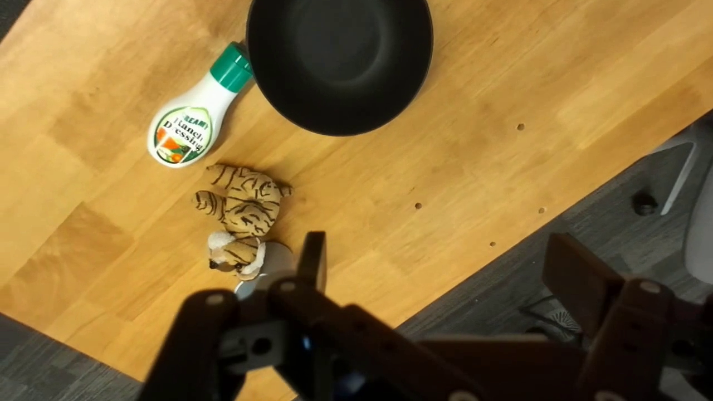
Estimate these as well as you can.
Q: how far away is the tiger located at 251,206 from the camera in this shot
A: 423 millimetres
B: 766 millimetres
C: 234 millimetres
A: A
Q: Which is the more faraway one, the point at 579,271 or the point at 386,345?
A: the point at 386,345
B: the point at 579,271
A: B
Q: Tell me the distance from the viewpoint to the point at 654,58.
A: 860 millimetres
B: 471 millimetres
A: B
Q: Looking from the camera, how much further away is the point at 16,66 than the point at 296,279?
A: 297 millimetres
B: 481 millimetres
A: A
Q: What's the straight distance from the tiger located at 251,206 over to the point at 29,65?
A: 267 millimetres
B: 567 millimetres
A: A
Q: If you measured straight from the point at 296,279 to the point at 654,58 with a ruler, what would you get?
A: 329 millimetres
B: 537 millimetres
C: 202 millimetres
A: B
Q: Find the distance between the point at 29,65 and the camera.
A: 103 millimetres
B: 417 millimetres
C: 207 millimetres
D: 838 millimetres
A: B
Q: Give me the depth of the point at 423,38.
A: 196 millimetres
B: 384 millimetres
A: B
